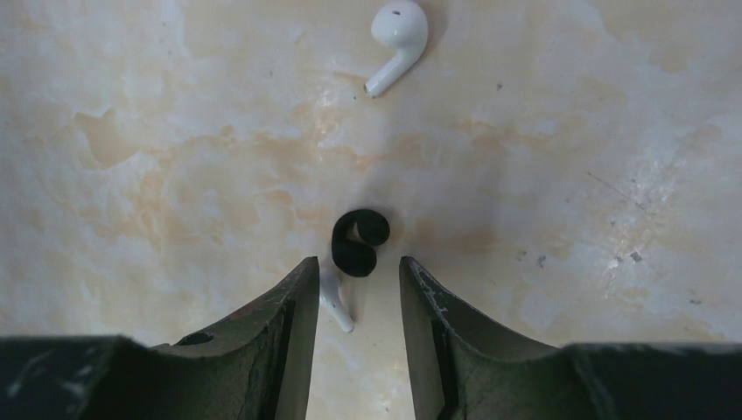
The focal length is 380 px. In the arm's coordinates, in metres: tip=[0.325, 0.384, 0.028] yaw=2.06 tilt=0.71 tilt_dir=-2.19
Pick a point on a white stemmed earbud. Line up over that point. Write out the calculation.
White stemmed earbud: pixel (331, 302)
Where the gripper would land: (361, 264)
Gap right in the image ≈ -0.013 m
Gap up in the image ≈ -0.017 m
Image right, in the arm's axes = (cos(yaw), sin(yaw)) = (cos(2.06), sin(2.06)) = (-0.470, 0.883)
Image up, in the arm's axes = (-sin(yaw), cos(yaw)) = (-0.883, -0.470)
Move = gap right × image right + gap up × image up = -0.013 × (-0.470, 0.883) + (-0.017) × (-0.883, -0.470) = (0.021, -0.003) m
Goal = tip + move = (0.325, 0.384) + (0.021, -0.003) = (0.346, 0.381) m
Length of the move = √(0.021² + (-0.003)²) = 0.021 m
Already lined up (within 0.02 m)? 0.021 ≥ 0.02, so no
